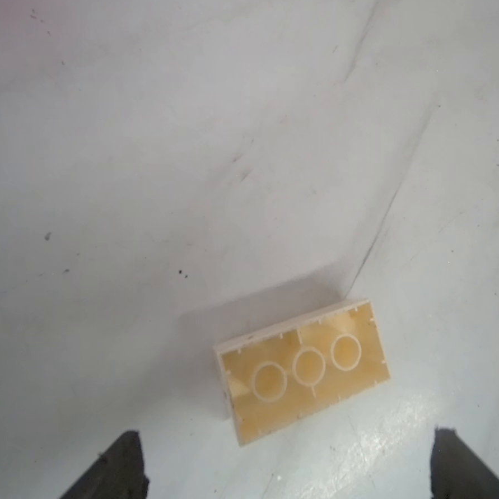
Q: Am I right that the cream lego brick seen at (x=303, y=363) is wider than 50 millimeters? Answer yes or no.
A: no
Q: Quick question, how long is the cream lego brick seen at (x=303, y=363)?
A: ~62 millimeters
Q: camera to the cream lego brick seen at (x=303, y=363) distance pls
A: ~140 millimeters
